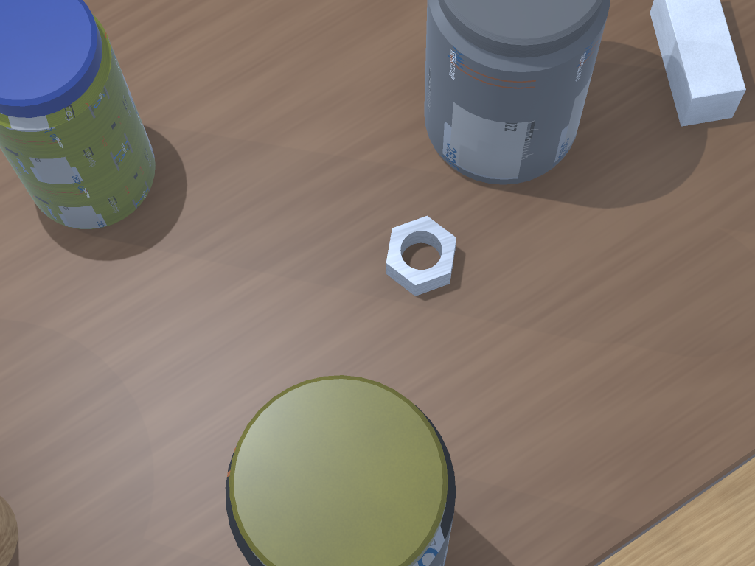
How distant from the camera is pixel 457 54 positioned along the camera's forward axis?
629 mm

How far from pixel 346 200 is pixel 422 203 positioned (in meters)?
0.039

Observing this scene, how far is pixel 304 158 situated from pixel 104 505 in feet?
0.664

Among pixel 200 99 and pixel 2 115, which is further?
pixel 200 99

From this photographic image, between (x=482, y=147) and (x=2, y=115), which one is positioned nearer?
(x=2, y=115)

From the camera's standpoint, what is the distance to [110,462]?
27.57 inches

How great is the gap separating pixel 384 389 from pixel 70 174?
0.205 meters

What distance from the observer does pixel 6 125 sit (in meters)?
0.623

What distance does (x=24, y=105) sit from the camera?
0.606 metres

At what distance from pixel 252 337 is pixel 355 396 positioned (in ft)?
0.576

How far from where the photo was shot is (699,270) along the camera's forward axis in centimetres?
72.7

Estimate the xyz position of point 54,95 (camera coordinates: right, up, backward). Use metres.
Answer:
(-0.135, 0.078, -0.607)

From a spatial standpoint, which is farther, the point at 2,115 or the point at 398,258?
the point at 398,258

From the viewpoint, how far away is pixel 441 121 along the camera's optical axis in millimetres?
706

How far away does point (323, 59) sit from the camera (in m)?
0.769

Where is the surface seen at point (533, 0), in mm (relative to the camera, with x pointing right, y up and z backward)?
(65, 119, -610)

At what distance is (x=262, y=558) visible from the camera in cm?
53.5

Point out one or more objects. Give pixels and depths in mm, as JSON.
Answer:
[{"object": "jar", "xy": [341, 480], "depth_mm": 543}, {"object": "block", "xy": [698, 59], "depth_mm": 728}]
